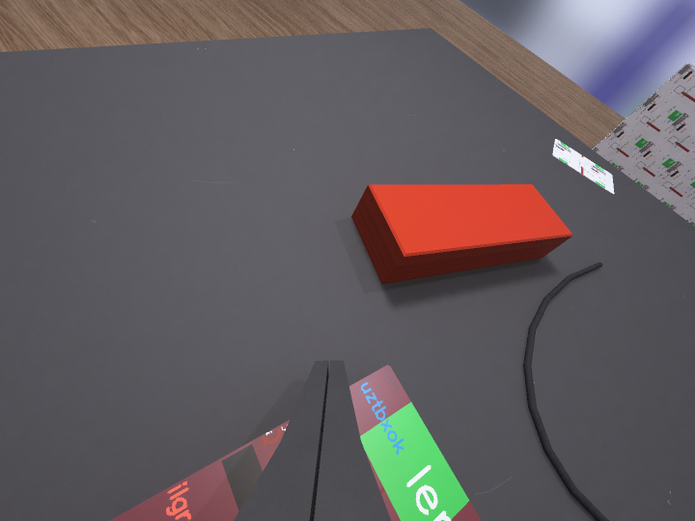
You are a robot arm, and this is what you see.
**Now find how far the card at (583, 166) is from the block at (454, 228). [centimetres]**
Straight line: 32 centimetres.

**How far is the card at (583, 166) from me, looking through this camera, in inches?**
Close to 16 inches.

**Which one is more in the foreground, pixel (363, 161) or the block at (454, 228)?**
The block at (454, 228) is closer to the camera.

